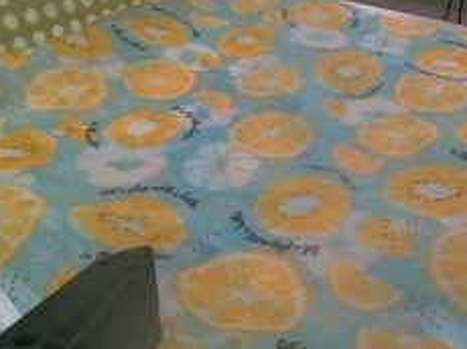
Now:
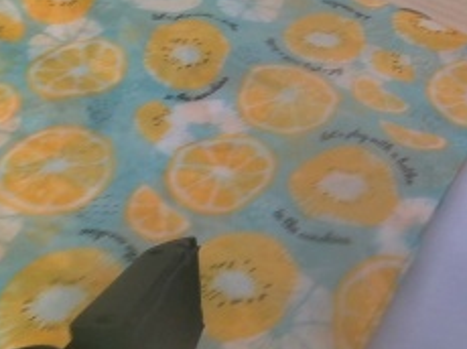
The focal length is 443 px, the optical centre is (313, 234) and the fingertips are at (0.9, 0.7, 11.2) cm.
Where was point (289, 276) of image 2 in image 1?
out of view
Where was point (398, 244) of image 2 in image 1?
out of view
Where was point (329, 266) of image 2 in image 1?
out of view
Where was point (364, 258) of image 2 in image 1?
out of view
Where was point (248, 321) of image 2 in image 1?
[453, 207]
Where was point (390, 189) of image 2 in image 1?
out of view
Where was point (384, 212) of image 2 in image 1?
out of view
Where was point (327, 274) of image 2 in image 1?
out of view
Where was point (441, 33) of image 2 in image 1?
out of view
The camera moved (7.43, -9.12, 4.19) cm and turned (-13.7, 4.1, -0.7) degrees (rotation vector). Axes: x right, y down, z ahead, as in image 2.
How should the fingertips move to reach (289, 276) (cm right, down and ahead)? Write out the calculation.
Match in image 1: out of view, so can't triangulate
Estimated depth ≈ 16.8 cm
Right of the camera = (x − centre x) × depth / focal length = (289 − 313) × 16.8 / 443 = -0.9 cm
Down from the camera = (y − centre y) × depth / focal length = (276 − 234) × 16.8 / 443 = 1.6 cm
From the fingertips = (right, down, depth) − fingertips = (-0.9, 1.6, 16.8) − (0.9, 0.7, 11.2) = (-1.8, 0.9, 5.6) cm
Between the fingers? no
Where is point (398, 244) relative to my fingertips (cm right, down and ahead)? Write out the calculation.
Match in image 1: out of view, so can't triangulate
Estimated depth ≈ 17.9 cm
Right of the camera = (x − centre x) × depth / focal length = (398 − 313) × 17.9 / 443 = 3.4 cm
Down from the camera = (y − centre y) × depth / focal length = (244 − 234) × 17.9 / 443 = 0.4 cm
From the fingertips = (right, down, depth) − fingertips = (3.4, 0.4, 17.9) − (0.9, 0.7, 11.2) = (2.5, -0.3, 6.7) cm
Between the fingers? no
